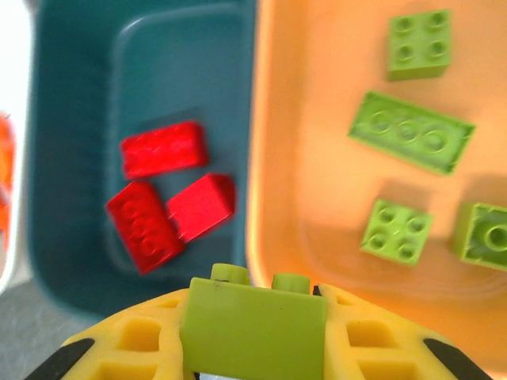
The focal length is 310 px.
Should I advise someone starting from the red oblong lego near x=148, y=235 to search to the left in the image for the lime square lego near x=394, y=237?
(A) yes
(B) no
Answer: (B)
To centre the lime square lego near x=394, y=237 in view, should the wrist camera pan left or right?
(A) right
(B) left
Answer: (A)
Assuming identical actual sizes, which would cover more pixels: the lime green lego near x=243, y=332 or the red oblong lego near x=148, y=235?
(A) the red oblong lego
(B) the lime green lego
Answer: (B)
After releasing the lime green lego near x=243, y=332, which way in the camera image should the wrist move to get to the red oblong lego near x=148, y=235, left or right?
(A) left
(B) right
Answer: (A)
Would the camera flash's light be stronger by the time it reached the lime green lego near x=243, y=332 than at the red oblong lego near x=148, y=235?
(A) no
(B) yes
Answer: (B)
